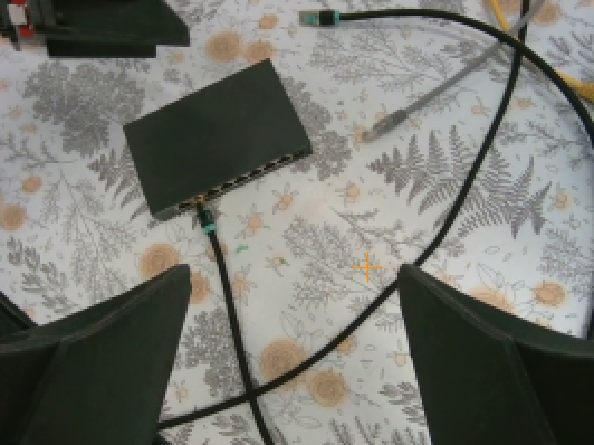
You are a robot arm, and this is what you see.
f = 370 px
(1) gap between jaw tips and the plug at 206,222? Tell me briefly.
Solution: approx 19.7 centimetres
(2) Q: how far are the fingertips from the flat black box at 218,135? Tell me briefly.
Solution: Approximately 22.6 centimetres.
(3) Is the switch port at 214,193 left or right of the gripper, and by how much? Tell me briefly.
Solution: About 7.7 centimetres to the left, I think.
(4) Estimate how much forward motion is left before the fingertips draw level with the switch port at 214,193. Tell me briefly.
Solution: About 16.2 centimetres.
